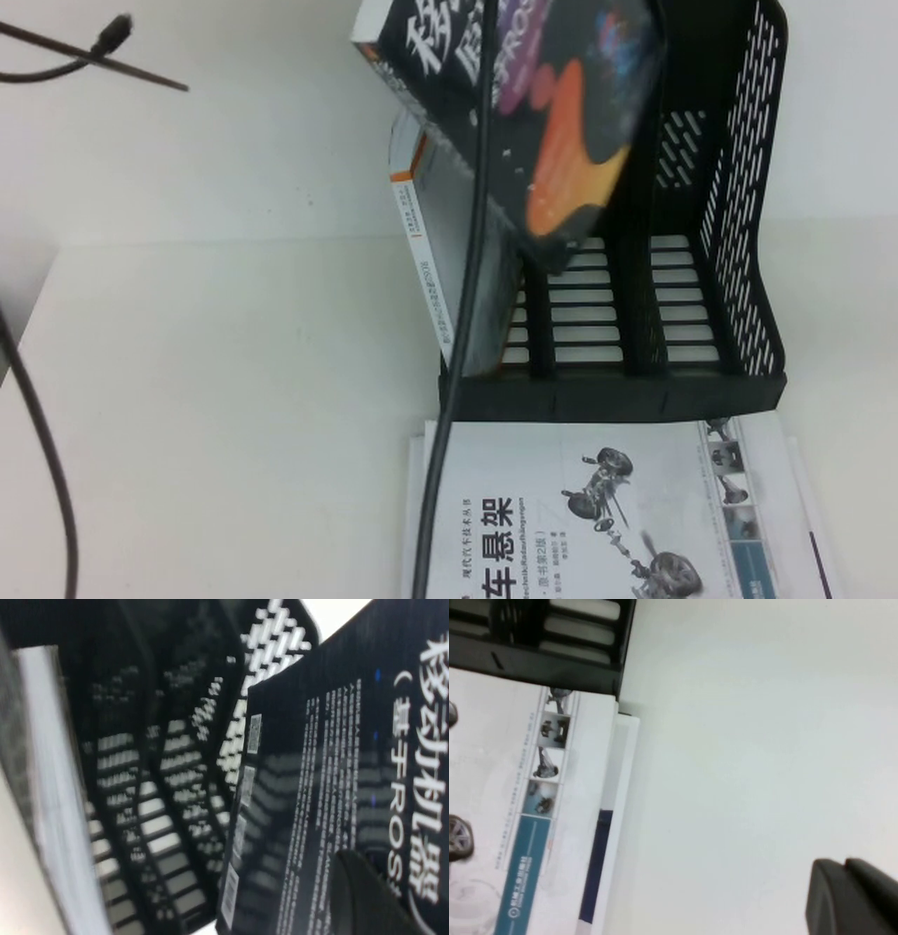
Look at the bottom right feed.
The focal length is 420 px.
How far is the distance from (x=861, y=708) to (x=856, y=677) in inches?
1.30

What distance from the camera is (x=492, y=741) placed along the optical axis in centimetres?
31.7

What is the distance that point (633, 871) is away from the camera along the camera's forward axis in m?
0.352

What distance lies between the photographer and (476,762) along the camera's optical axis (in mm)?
312

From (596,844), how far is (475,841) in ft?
0.278

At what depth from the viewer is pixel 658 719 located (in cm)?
38.4

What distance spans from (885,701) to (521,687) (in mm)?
348

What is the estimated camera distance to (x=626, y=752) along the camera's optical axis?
0.351m

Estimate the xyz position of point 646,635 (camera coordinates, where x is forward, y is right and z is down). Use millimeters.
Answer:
(400, -24, -132)

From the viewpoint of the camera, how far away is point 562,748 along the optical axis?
1.051 ft

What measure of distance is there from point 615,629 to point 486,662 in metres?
0.126

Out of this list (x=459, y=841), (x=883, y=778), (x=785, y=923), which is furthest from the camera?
(x=883, y=778)

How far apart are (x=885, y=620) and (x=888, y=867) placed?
260 mm

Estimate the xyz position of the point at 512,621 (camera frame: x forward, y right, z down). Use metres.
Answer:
(0.309, -0.115, -0.112)

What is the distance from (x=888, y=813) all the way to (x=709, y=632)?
0.244m

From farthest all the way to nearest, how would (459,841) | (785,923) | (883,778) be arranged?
(883,778) > (785,923) > (459,841)

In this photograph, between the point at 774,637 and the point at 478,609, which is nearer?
the point at 478,609

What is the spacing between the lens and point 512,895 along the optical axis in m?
0.297

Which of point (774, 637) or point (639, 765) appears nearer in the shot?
point (639, 765)

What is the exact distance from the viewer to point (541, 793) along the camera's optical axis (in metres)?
0.314

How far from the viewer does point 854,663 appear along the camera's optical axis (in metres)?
0.437

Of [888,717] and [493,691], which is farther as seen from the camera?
[888,717]

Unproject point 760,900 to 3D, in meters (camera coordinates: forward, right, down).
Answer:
(0.366, 0.075, 0.106)
